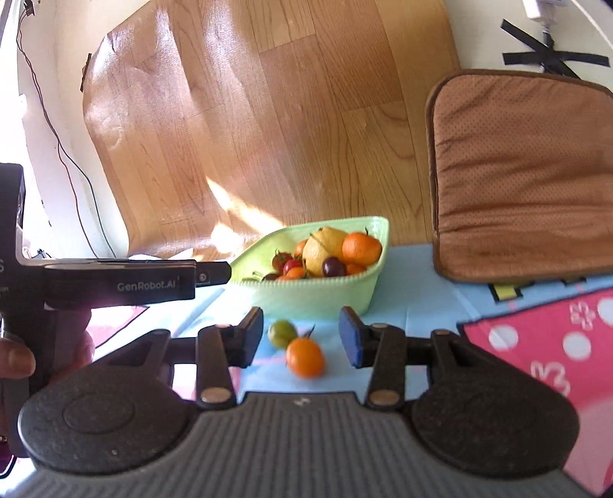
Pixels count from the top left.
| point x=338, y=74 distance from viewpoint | 33.0cm |
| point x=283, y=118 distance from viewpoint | 39.1cm |
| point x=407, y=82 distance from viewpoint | 31.3cm |
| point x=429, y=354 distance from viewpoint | 8.1cm |
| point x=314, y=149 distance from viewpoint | 40.9cm |
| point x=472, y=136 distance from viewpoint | 30.9cm |
